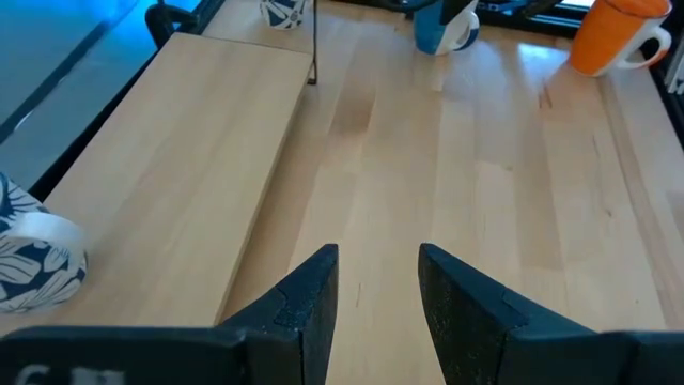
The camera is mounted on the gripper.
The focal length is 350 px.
<question>What left-right shift would put the TCP in line with the white patterned mug?
A: right: 218 millimetres
B: left: 218 millimetres</question>
<answer>B</answer>
<question>From the tips of the fingers, how far forward along the approach axis is the white patterned mug?
A: 28 millimetres
B: 102 millimetres
C: 53 millimetres</question>
<answer>B</answer>
